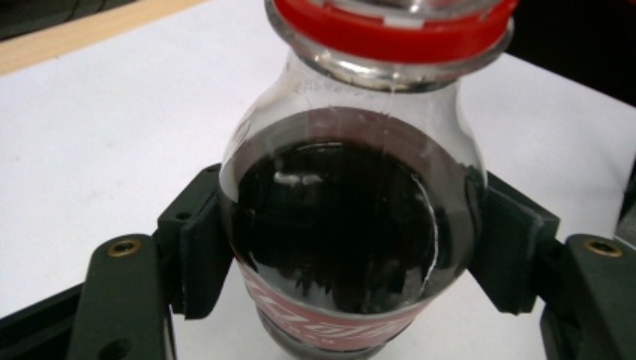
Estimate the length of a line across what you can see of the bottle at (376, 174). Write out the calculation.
Physical span ≈ 6.4 cm
Opposite edges: (227, 150), (483, 191)
Apparent span = √((483 - 227)² + (191 - 150)²) = 259 px
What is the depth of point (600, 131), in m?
0.344
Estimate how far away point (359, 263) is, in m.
0.069
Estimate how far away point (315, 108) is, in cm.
6.5
